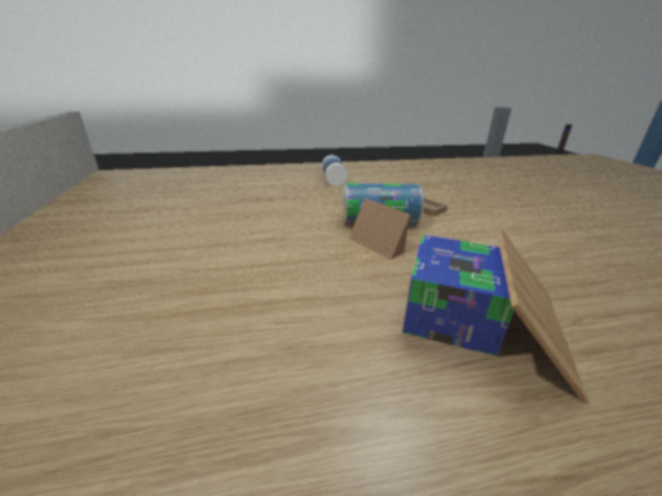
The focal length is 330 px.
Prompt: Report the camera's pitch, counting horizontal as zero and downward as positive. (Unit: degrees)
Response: 29

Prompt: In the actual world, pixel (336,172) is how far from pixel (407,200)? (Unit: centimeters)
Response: 24

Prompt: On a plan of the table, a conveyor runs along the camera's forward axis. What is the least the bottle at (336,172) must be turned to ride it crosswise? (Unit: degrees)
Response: 82

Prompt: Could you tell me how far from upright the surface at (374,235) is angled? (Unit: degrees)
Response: 28

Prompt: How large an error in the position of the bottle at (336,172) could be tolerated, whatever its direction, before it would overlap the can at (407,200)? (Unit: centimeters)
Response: 16

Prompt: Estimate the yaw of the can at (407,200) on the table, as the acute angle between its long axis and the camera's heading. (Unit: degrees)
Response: 90

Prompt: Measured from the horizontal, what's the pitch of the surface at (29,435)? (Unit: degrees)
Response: 0

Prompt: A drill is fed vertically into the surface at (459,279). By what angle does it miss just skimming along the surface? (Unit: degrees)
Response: 90

